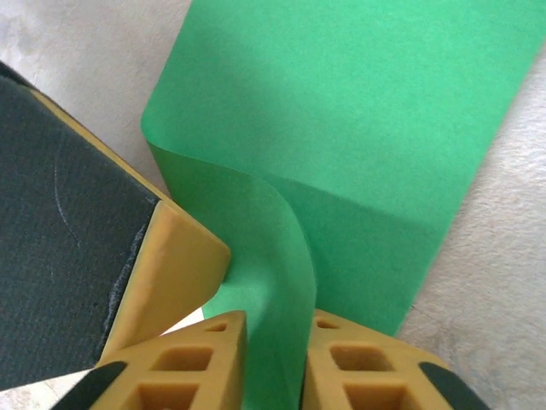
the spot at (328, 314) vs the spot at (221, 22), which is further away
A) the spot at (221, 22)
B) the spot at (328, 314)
A)
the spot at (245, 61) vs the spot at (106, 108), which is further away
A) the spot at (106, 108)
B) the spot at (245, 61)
A)
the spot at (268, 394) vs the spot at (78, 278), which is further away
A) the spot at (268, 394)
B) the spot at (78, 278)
A)
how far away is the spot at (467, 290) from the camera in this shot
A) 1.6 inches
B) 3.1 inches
B)
